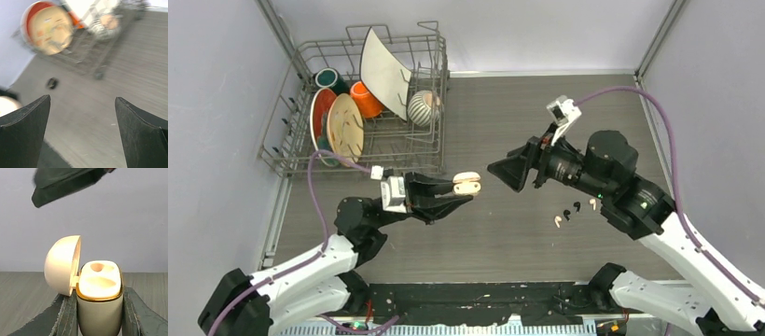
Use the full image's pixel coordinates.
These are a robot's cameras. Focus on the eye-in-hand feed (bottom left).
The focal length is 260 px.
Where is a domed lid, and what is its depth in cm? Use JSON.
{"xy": [61, 265], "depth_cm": 11.7}
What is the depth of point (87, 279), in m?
0.127
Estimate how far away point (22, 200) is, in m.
0.835
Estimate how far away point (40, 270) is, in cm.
93.1
